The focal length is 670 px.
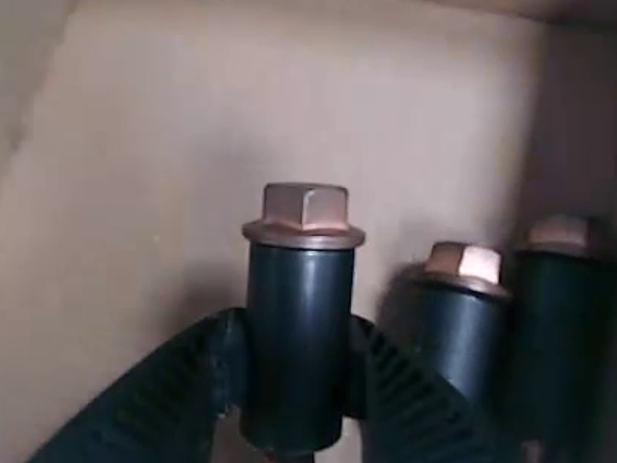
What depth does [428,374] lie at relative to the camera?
11.4 centimetres

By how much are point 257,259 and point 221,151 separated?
0.204ft

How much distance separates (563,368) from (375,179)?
0.211 ft

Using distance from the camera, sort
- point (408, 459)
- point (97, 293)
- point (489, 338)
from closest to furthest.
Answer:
point (408, 459), point (489, 338), point (97, 293)

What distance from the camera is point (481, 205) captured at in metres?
0.169

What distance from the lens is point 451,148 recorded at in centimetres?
17.4

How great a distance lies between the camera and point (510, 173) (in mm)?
171

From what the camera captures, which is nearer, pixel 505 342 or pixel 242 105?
pixel 505 342

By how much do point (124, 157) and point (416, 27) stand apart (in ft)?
0.285

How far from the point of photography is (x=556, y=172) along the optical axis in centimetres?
17.0

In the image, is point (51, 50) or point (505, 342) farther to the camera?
point (51, 50)

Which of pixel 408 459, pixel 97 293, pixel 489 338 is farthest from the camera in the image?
pixel 97 293

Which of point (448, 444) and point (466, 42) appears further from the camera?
point (466, 42)

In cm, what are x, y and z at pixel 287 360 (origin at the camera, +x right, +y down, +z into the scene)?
(-0.4, 2.4, 12.4)

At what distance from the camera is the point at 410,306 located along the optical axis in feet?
0.538

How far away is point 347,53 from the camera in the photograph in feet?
0.607

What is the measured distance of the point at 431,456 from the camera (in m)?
0.094

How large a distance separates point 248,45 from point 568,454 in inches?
5.15

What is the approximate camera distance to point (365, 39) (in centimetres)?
18.5

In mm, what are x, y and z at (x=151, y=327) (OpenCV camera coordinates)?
(-39, 24, 168)

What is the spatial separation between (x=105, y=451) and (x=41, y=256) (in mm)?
95

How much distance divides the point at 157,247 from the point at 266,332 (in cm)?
6.0

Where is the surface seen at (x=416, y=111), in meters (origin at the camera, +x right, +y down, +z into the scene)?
(0.029, -0.032, 0.178)
